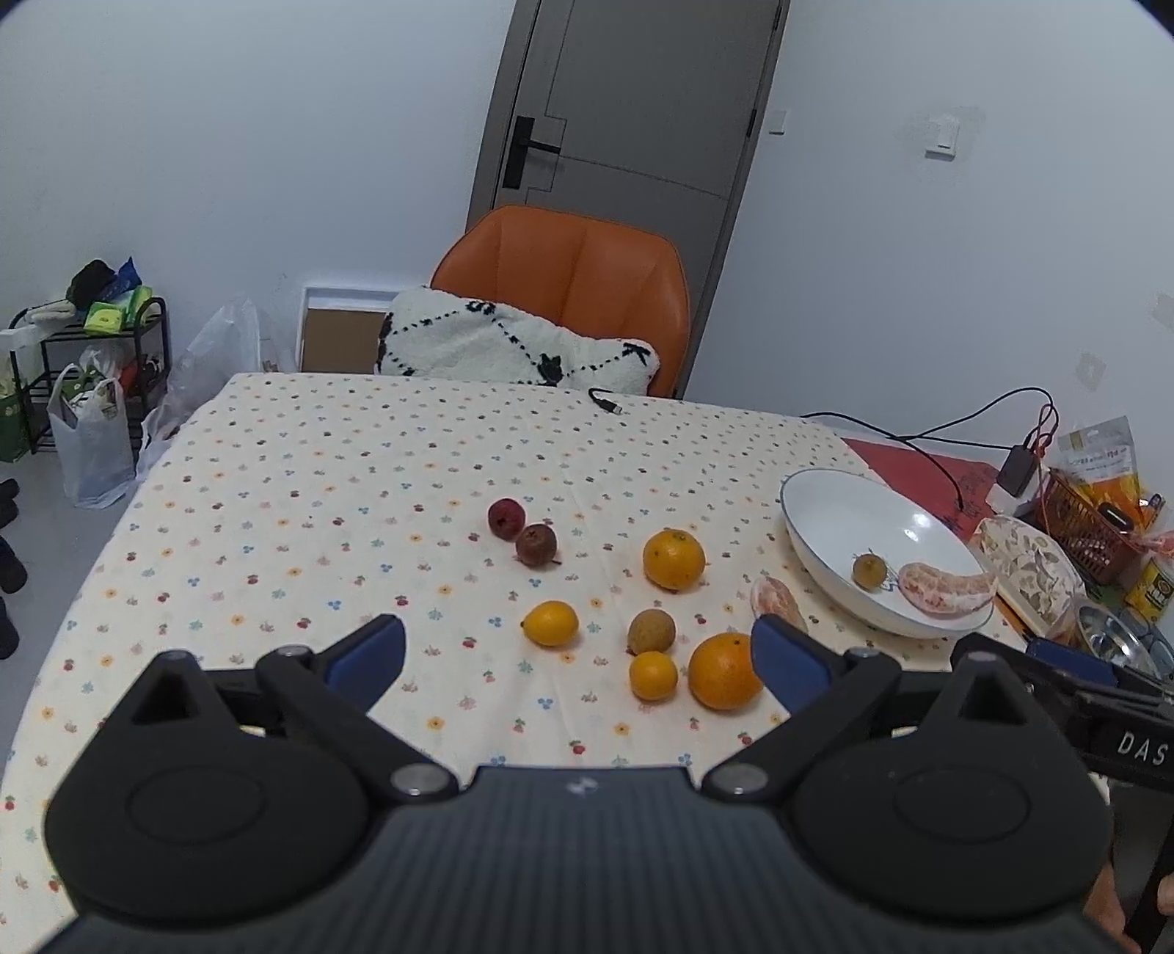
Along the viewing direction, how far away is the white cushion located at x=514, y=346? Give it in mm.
Seen from the camera, the white cushion located at x=514, y=346 lies at a depth of 896 mm.
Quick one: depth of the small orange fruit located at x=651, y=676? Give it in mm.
From the viewpoint of this photo, the small orange fruit located at x=651, y=676 is 263 mm away.
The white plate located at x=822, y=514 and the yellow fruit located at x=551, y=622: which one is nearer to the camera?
Depth-wise, of the white plate located at x=822, y=514 and the yellow fruit located at x=551, y=622, the nearer is the yellow fruit.
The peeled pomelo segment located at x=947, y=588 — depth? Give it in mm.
The distance from the camera to the peeled pomelo segment located at x=947, y=588 is 357 mm.
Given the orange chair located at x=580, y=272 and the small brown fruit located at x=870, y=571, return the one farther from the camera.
Ranking the orange chair located at x=580, y=272 and the small brown fruit located at x=870, y=571 by depth, the farther comes out as the orange chair.
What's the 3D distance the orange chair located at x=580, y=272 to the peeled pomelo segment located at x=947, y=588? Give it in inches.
Straight-line distance, the orange chair located at x=580, y=272 to the peeled pomelo segment located at x=947, y=588: 33.7 in.
